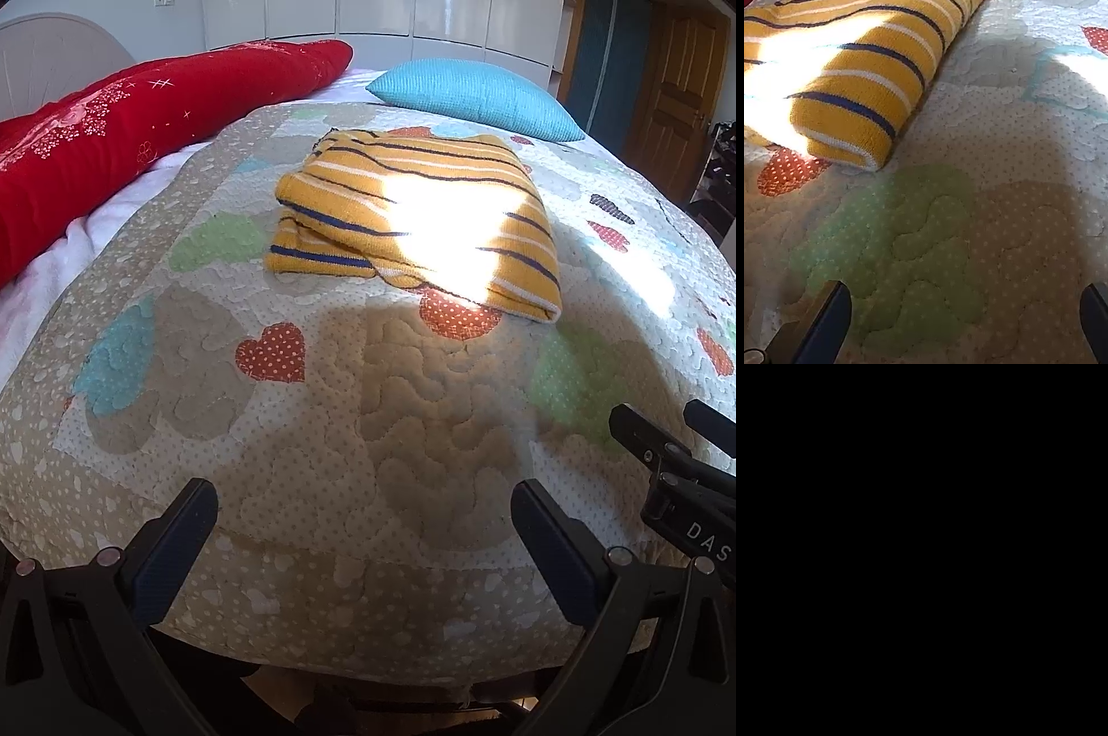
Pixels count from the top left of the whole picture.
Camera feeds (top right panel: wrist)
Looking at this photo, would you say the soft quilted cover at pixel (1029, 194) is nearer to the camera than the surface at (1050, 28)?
Yes
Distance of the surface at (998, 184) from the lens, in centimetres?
About 16.9 centimetres.
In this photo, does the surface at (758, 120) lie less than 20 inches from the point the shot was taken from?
Yes
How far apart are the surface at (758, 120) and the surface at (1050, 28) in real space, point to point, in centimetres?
I'd say 24.4 centimetres.
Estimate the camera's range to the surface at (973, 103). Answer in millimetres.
Close to 217 millimetres.
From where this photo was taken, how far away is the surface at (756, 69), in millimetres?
221 millimetres, roughly.
